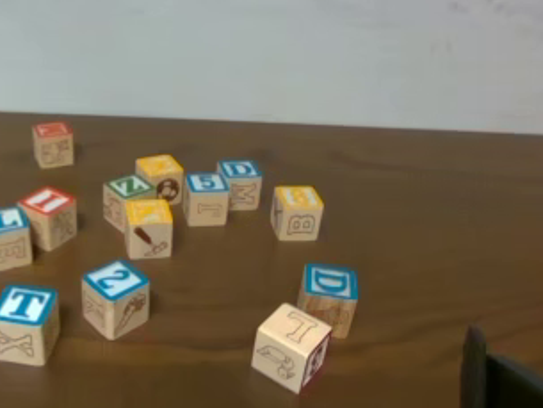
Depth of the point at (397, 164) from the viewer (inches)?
23.2 in

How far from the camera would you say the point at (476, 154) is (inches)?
25.0 in

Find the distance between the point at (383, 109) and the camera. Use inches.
25.9 in

